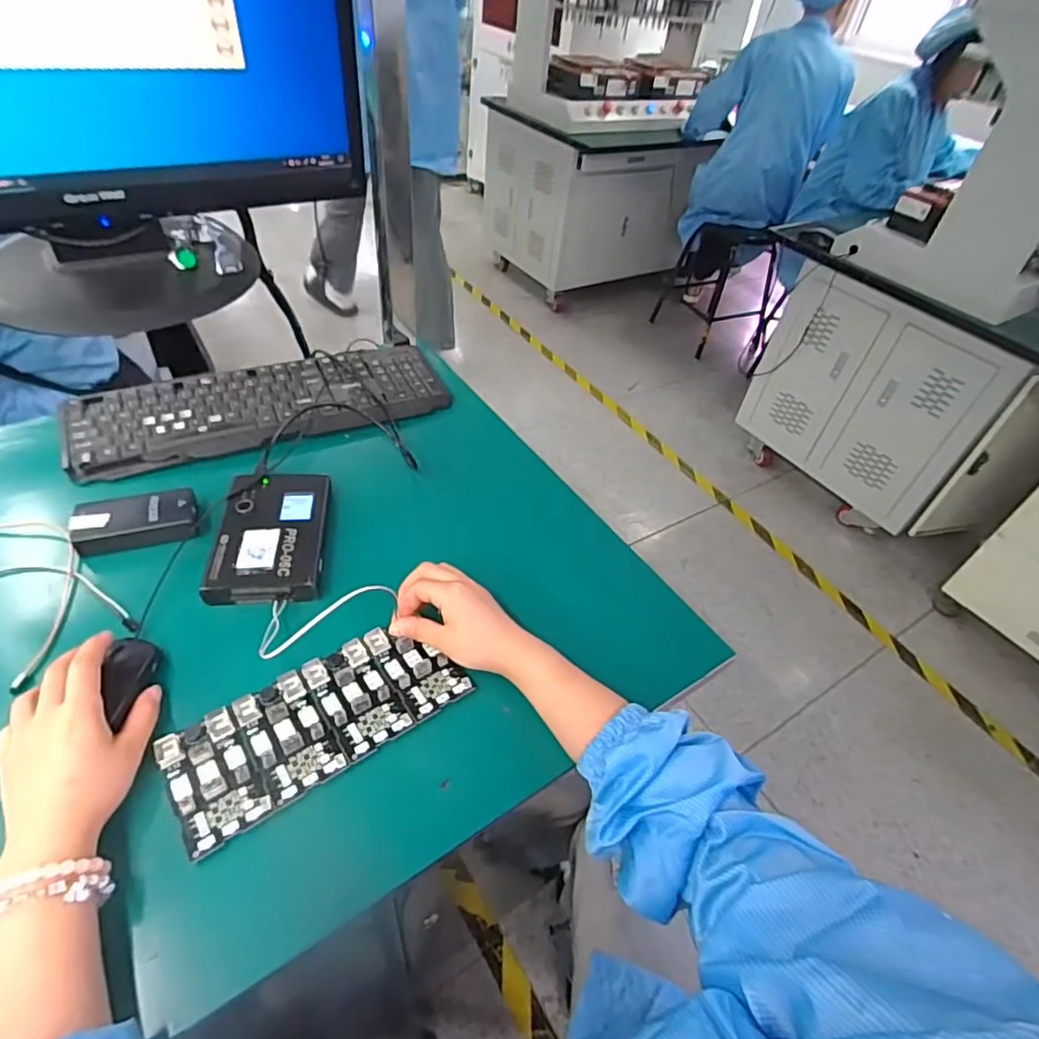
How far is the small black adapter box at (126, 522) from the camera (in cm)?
57.5
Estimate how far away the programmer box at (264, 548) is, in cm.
58.4
